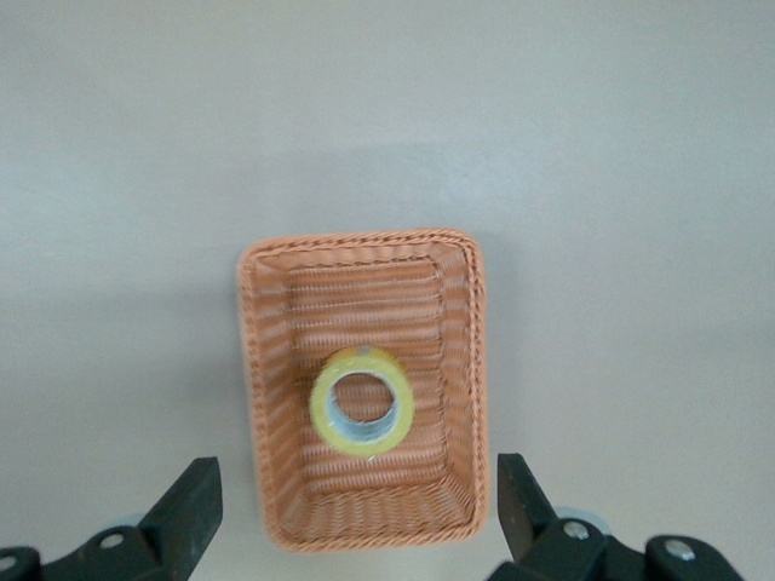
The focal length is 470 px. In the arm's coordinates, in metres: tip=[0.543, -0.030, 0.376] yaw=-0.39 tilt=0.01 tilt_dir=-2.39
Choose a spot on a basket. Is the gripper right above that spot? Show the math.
Basket: pixel (402, 293)
Where the gripper would land: (379, 304)
Gap right in the image ≈ 0.026 m
Gap up in the image ≈ 0.012 m
Image right, in the arm's axes = (cos(yaw), sin(yaw)) = (cos(-0.39), sin(-0.39)) = (0.925, -0.380)
Image up, in the arm's axes = (-sin(yaw), cos(yaw)) = (0.380, 0.925)
Move = gap right * image right + gap up * image up = 0.026 * (0.925, -0.380) + 0.012 * (0.380, 0.925) = (0.029, 0.001) m
Target = tip + move = (0.543, -0.030) + (0.029, 0.001) = (0.572, -0.029) m
Length of the move = sqrt(0.029^2 + 0.001^2) = 0.029 m
Lined up (within 0.02 m)? 0.029 >= 0.02, so no
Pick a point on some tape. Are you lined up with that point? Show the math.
Tape: pixel (356, 438)
Where the gripper would land: (379, 304)
Gap right in the image ≈ -0.028 m
Gap up in the image ≈ -0.145 m
Image right, in the arm's axes = (cos(yaw), sin(yaw)) = (cos(-0.39), sin(-0.39)) = (0.925, -0.380)
Image up, in the arm's axes = (-sin(yaw), cos(yaw)) = (0.380, 0.925)
Move = gap right * image right + gap up * image up = -0.028 * (0.925, -0.380) + (-0.145) * (0.380, 0.925) = (-0.081, -0.123) m
Target = tip + move = (0.543, -0.030) + (-0.081, -0.123) = (0.462, -0.153) m
Length of the move = sqrt((-0.081)^2 + (-0.123)^2) = 0.147 m
Lined up (within 0.02 m)? 0.147 >= 0.02, so no
